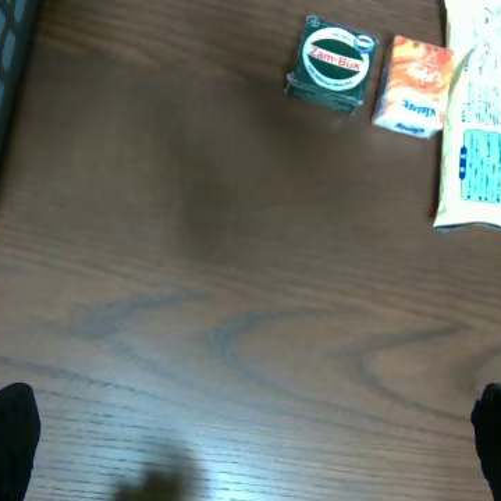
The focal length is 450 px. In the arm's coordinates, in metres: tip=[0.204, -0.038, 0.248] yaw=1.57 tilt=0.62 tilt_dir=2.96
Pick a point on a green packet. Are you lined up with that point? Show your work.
Green packet: at (327, 78)
Going straight down, the gripper lands at: (206, 346)
Gap right in the picture: about 0.089 m
Gap up in the picture: about 0.212 m
Picture right, in the arm's axes = (cos(yaw), sin(yaw)) = (cos(1.57), sin(1.57)) = (0.001, 1.000)
Picture up, in the arm's axes = (-sin(yaw), cos(yaw)) = (-1.000, 0.001)
Move = gap right * picture right + gap up * picture up = 0.089 * (0.001, 1.000) + 0.212 * (-1.000, 0.001) = (-0.212, 0.089) m
Target = tip + move = (0.204, -0.038) + (-0.212, 0.089) = (-0.008, 0.051) m
Length of the move = sqrt((-0.212)^2 + 0.089^2) = 0.230 m
Lined up (within 0.02 m)? 0.230 >= 0.02, so no
